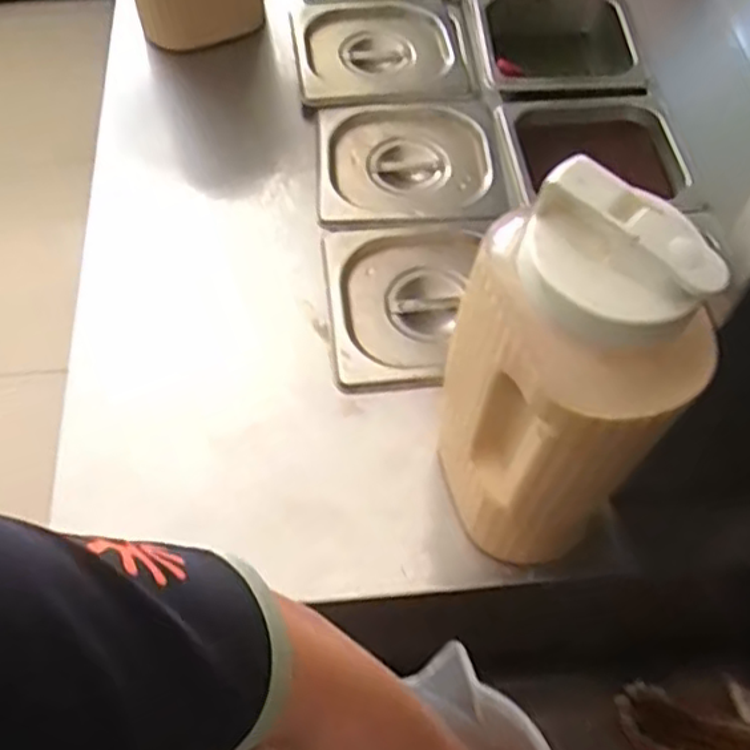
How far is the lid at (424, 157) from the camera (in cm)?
72.6
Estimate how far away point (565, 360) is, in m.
0.387
